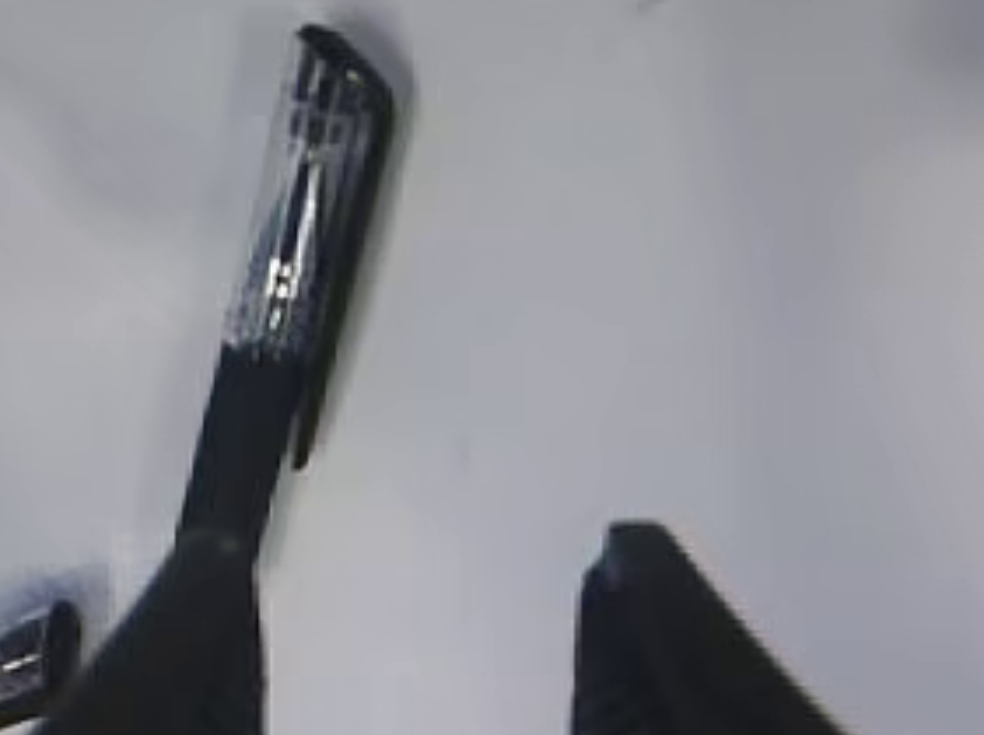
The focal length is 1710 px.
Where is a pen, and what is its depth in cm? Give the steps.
Pixel: (330, 124)
Endpoints: (239, 280), (345, 305)
Size in the image = √((345 - 239)² + (305 - 280)²) = 109 px
True size ≈ 1.2 cm
Depth = focal length · true size / size in the image = 1710 · 1.2 / 109 = 18.8 cm
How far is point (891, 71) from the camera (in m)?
0.181
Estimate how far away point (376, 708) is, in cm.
20.7
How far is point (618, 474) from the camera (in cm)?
19.5
